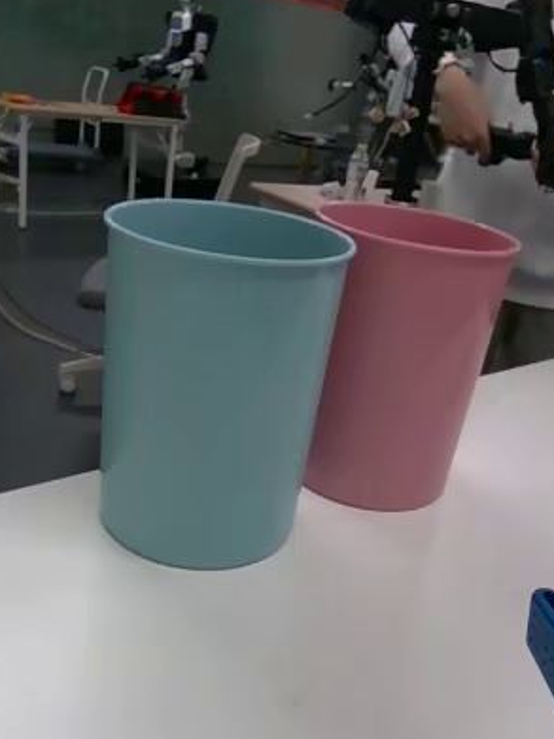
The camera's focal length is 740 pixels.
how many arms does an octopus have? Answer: an octopus has eight arms.
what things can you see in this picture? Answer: two bins, tables, a chair, a bottle, robots, a person's arm
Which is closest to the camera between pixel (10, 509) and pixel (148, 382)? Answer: pixel (148, 382)
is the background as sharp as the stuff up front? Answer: no, the background looks softer and a bit blurrier than the bins up front.
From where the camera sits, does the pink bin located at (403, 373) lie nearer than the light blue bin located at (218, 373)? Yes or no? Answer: No.
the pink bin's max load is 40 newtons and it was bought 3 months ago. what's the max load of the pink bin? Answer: the pink bin's max load is 40 newtons.
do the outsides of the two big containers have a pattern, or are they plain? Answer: plain and smooth
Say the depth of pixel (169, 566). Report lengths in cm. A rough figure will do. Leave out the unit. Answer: 46
